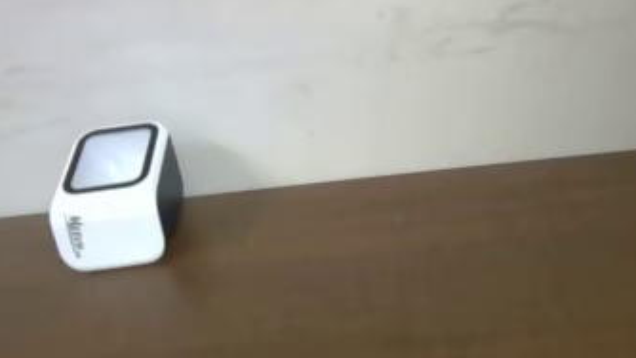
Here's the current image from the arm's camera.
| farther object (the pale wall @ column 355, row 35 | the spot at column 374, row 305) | pale wall @ column 355, row 35 |
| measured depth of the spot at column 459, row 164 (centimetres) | 62.3 |
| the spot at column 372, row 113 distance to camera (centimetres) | 61.1 |
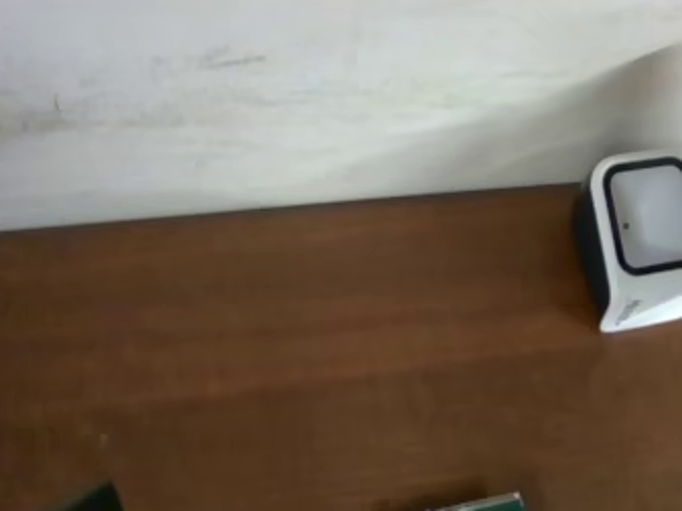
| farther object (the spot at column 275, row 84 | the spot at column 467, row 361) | spot at column 467, row 361 |
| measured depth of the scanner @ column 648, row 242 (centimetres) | 46.3 |
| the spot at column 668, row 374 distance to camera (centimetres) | 49.0 |
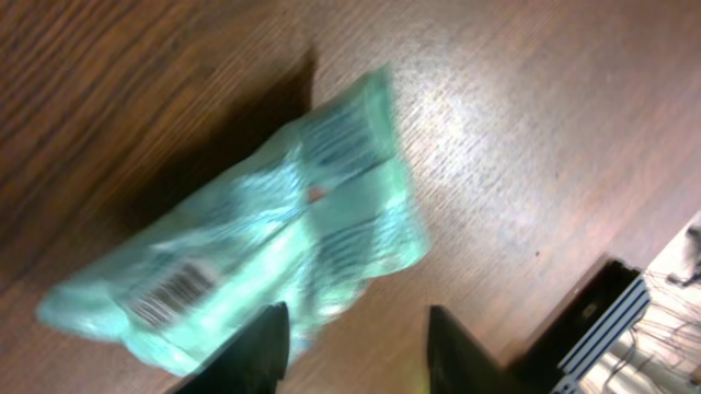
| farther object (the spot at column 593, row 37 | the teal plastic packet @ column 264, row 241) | spot at column 593, row 37 |
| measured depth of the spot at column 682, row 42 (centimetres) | 22.5 |
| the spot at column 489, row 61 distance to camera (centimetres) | 16.9 |
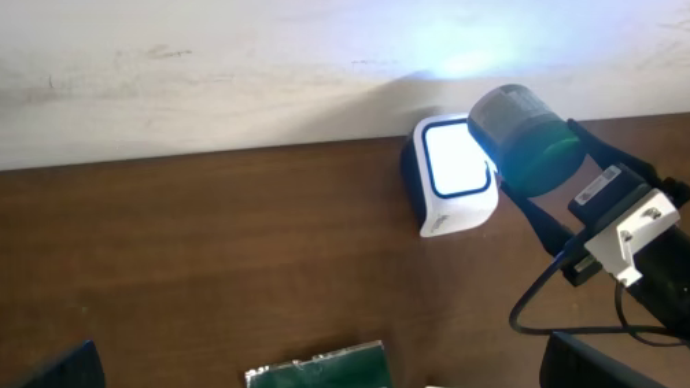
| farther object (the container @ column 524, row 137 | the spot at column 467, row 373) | spot at column 467, row 373 |
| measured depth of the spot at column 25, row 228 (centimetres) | 47.1 |
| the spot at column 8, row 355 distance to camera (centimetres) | 41.8 |
